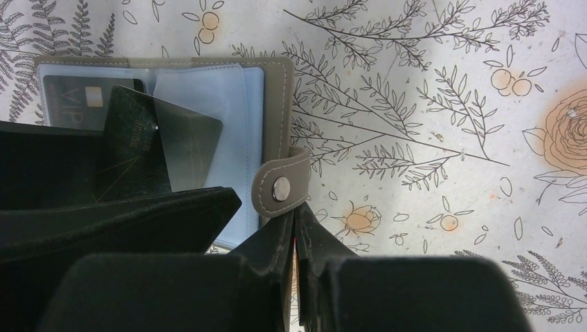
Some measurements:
> Depth of the strap located at (280, 187) from the viewer? In inches, please.
Roughly 4.7 in from the viewpoint.
> Please tell me whether pixel (340, 283) or pixel (24, 199) is farther from the camera.
Looks like pixel (24, 199).
> In this photo, does pixel (219, 112) lie less than 10 in from the point the shot was taken from? Write 1 for yes and 0 for no.
1
> Please report the distance between the lens and pixel (455, 96). In inches, please.
Roughly 5.8 in.
> From this vantage point, how far off is pixel (561, 164)? In inches, please.
Depth: 5.8 in.
